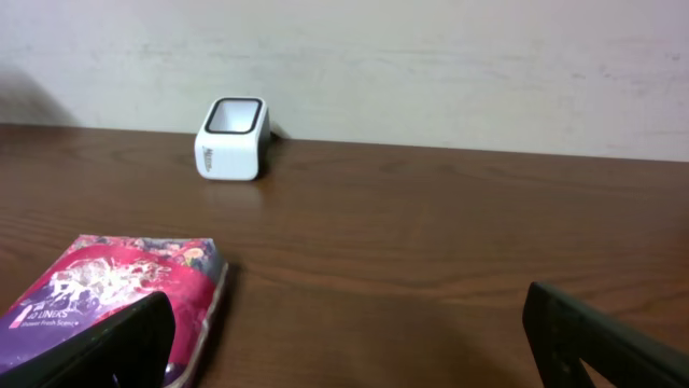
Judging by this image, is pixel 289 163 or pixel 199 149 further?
pixel 289 163

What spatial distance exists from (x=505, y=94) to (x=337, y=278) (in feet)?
1.367

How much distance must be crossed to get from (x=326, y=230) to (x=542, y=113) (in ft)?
1.356

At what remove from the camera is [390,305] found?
12.15 inches

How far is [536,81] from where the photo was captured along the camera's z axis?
1.763 feet

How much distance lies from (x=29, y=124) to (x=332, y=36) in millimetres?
627

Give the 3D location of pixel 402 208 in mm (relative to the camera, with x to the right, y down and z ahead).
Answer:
(76, 20, 441)

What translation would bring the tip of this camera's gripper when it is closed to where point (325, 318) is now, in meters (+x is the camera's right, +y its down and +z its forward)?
(-0.013, 0.072, 0.202)

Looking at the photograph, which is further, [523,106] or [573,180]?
[523,106]

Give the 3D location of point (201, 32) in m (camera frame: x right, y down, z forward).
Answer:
(-0.225, -0.257, 0.559)

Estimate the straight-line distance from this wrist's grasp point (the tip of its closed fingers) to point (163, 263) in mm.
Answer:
217

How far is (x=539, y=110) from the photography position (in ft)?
1.834

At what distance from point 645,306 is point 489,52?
1.259ft

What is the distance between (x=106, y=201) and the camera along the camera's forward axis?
1.477 ft

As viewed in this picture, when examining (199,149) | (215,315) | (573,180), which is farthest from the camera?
(573,180)

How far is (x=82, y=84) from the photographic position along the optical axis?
0.628m

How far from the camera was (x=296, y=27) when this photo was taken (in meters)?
0.538

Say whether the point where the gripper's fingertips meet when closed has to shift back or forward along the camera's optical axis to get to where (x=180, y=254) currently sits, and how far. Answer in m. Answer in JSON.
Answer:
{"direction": "forward", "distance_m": 0.181}

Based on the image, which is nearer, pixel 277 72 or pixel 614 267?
pixel 614 267

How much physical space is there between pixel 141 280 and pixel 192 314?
0.042m

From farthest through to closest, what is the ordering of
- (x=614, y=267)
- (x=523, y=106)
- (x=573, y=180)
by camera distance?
(x=523, y=106)
(x=573, y=180)
(x=614, y=267)

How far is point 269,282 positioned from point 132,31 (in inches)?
19.94

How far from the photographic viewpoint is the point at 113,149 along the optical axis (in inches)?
23.03

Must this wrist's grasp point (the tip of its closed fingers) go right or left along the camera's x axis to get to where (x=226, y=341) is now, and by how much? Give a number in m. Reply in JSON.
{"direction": "left", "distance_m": 0.091}

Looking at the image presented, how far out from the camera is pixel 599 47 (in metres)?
0.506

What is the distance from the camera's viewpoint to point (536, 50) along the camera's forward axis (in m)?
0.516

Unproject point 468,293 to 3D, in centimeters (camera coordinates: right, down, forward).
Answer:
(11.7, 9.3, 32.0)
